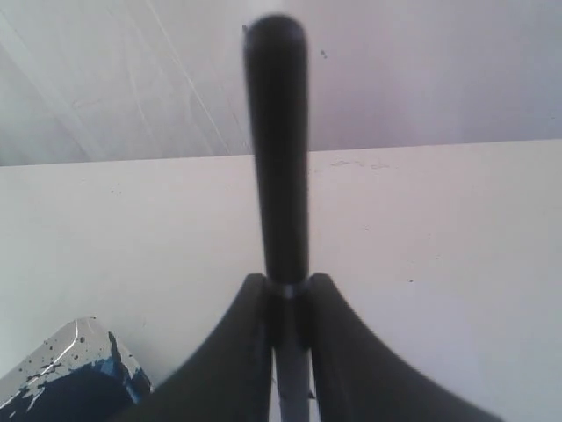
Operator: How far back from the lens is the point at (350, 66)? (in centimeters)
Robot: About 56.8cm.
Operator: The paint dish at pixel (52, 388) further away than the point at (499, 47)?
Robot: no
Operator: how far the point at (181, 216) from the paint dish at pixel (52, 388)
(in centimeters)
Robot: Roughly 23.3cm in a straight line.
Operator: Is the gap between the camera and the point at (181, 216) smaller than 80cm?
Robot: yes
